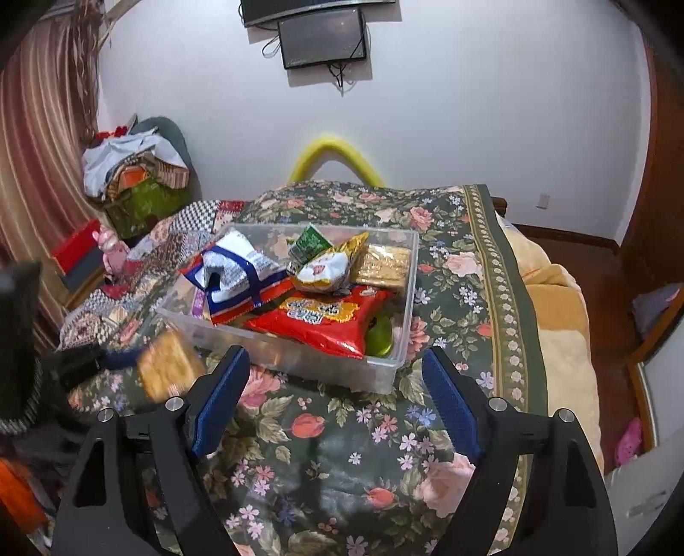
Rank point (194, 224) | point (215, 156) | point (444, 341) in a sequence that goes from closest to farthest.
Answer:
point (444, 341), point (194, 224), point (215, 156)

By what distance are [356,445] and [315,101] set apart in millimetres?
1372

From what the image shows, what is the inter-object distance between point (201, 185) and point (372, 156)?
109.4 cm

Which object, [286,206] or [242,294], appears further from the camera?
[286,206]

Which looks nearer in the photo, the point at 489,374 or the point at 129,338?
the point at 489,374

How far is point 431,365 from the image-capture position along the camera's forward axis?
10.7cm

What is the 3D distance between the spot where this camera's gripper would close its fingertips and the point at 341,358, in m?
0.058

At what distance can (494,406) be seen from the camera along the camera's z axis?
0.072 metres

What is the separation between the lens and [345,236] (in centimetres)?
29.0

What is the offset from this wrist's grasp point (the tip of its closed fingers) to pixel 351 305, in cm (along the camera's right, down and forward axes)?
(1.2, -2.2, 6.4)

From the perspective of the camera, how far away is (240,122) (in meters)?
1.188

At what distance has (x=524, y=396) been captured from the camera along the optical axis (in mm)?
173

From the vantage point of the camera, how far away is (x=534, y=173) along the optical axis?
1.069m

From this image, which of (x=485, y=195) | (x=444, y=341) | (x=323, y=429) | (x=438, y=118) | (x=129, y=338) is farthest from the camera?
(x=438, y=118)

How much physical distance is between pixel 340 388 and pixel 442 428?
9.8cm

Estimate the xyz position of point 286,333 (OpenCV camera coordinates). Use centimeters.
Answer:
(-3.3, 3.3, 17.6)

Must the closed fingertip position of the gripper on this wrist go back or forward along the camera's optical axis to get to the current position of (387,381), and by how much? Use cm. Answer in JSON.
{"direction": "forward", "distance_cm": 6.8}

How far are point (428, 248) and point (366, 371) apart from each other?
24.0 cm

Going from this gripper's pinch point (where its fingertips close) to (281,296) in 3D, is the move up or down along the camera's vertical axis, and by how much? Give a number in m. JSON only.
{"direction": "up", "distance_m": 0.026}

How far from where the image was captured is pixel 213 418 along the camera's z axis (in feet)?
0.249

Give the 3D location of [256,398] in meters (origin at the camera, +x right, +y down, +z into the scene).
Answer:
(-0.073, 0.107, 0.225)

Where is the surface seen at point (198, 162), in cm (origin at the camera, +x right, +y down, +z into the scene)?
(-85.2, -76.8, 137.2)

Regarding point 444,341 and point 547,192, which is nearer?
point 444,341

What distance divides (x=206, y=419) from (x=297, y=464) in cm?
14.0

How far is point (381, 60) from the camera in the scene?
0.880m

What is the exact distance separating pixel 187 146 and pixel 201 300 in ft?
5.145

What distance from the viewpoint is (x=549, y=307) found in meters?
0.236
